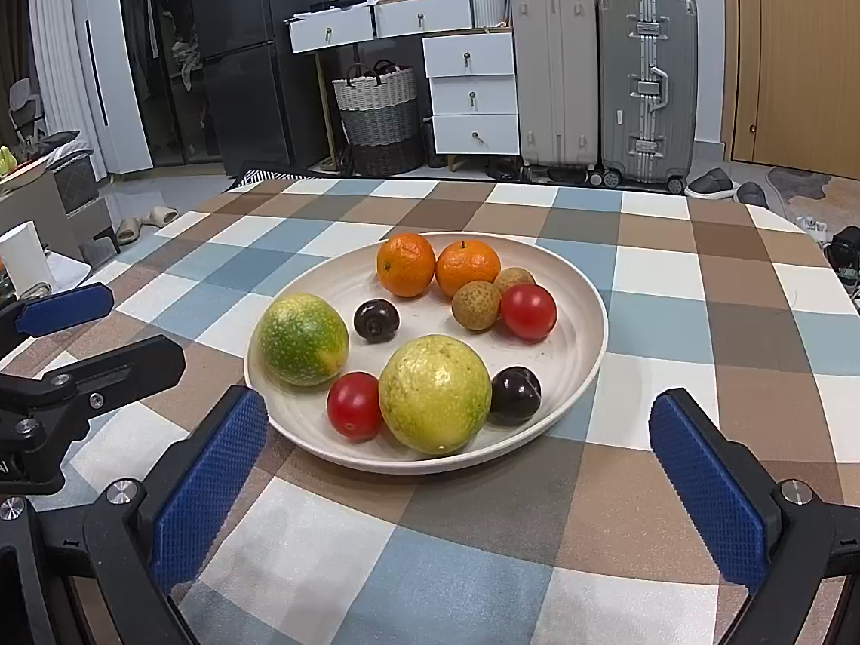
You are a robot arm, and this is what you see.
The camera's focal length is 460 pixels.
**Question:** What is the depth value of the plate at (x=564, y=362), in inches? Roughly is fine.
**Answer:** 10

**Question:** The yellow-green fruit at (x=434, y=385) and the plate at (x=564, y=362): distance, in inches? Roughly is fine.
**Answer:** 4

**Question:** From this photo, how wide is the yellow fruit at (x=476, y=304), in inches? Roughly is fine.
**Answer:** 1

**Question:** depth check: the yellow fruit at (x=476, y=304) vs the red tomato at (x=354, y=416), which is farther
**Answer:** yellow fruit

